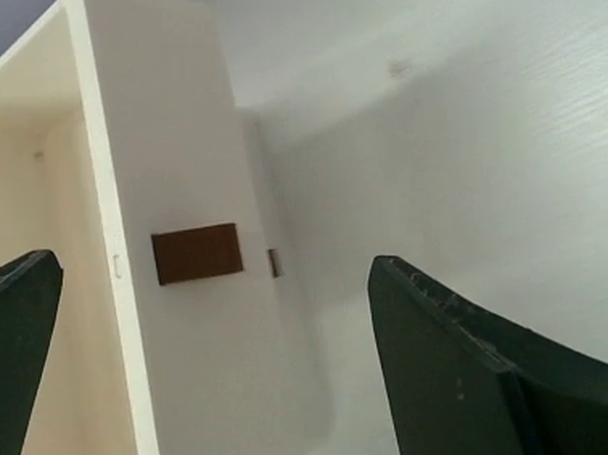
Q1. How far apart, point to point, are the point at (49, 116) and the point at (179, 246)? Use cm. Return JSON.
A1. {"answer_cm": 17}

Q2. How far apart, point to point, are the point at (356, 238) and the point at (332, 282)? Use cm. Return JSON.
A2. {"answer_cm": 4}

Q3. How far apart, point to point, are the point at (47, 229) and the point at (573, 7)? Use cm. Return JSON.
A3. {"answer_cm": 31}

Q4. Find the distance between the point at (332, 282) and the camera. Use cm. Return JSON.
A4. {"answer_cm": 45}

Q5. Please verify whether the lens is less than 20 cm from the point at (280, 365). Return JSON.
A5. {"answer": false}

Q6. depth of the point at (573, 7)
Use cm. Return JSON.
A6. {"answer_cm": 33}

